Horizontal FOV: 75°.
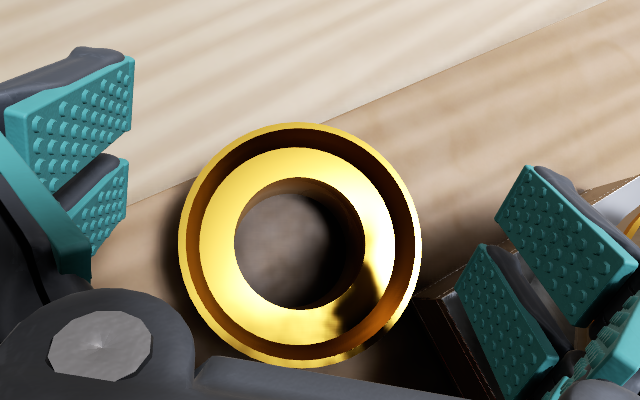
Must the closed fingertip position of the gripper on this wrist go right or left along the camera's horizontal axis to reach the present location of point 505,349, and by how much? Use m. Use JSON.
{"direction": "right", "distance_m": 0.051}

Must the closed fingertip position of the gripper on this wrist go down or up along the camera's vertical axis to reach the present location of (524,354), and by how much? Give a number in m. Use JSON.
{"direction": "down", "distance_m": 0.043}

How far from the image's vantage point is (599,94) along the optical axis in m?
0.303

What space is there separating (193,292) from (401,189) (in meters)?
0.103

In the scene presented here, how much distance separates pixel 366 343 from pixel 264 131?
104 millimetres

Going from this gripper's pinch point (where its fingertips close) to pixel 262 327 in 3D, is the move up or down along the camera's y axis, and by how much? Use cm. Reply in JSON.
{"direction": "down", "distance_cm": 6.0}

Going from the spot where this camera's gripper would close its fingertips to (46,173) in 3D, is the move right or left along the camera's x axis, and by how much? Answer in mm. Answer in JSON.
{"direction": "left", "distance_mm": 52}

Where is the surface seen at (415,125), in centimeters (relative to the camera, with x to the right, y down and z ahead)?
(6.1, -4.7, 26.7)

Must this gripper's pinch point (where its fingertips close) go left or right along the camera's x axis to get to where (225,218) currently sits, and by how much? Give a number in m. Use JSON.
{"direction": "left", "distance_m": 0.043}

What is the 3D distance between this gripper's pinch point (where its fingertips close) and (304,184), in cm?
8.9

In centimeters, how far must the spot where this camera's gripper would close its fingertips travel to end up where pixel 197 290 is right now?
7.7

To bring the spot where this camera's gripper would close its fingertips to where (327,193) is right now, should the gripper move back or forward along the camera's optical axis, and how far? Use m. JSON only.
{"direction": "forward", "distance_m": 0.091}

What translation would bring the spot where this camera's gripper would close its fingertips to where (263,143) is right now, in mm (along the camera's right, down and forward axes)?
(-26, -23, 68)

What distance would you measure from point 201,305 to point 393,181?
0.102m

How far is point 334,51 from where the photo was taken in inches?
10.91

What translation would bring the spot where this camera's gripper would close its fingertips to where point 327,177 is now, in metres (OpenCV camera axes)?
(0.004, -0.008, 0.078)

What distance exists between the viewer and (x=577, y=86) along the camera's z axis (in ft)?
0.987

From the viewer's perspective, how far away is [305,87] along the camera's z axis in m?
0.267

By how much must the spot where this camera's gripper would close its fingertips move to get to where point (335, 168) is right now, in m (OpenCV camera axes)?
(0.008, -0.013, 0.080)

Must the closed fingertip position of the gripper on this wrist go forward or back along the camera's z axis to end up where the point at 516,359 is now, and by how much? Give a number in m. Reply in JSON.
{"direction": "back", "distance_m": 0.018}
